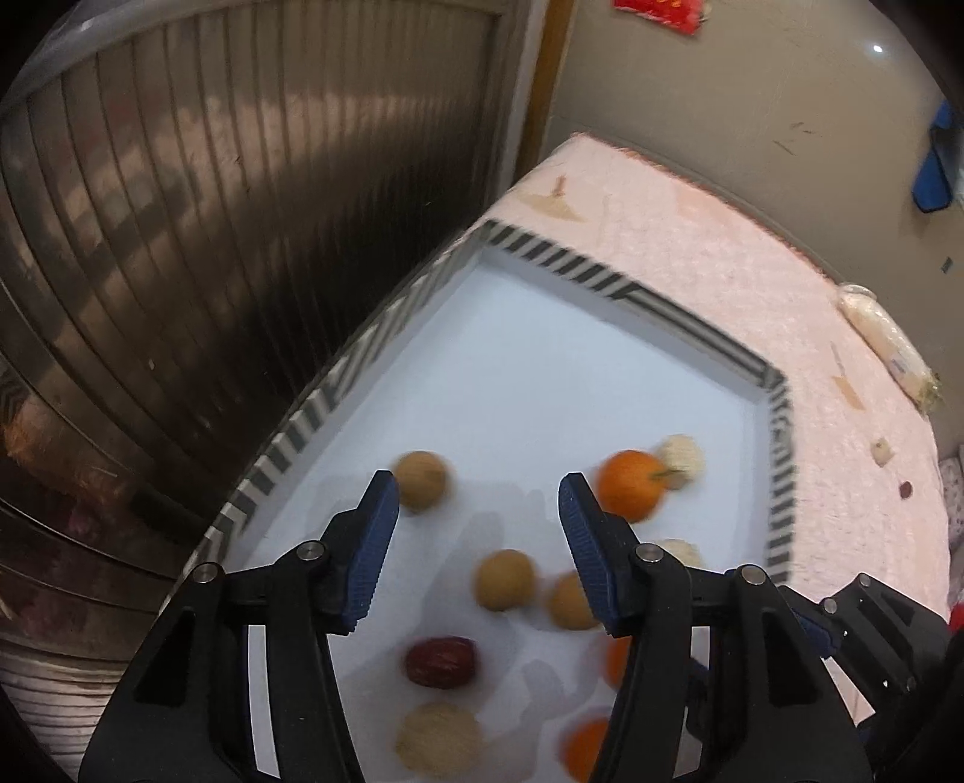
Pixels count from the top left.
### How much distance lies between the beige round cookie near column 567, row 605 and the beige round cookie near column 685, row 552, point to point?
In the real scene, the beige round cookie near column 567, row 605 and the beige round cookie near column 685, row 552 are separated by 60 mm, point to point.

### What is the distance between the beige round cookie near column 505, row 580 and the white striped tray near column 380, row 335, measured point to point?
From the beige round cookie near column 505, row 580 to the white striped tray near column 380, row 335 it is 112 mm.

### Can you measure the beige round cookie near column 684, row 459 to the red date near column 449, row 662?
The distance from the beige round cookie near column 684, row 459 to the red date near column 449, row 662 is 137 mm.

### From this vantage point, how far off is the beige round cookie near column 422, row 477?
Looking through the camera, the beige round cookie near column 422, row 477 is about 133 mm away.

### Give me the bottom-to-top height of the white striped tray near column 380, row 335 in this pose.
The white striped tray near column 380, row 335 rises 35 mm from the table.

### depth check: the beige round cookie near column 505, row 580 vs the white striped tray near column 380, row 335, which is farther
Of the two, the beige round cookie near column 505, row 580 and the white striped tray near column 380, row 335, the farther is the white striped tray.

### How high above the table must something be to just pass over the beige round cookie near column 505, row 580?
The top of the beige round cookie near column 505, row 580 is 21 mm above the table.

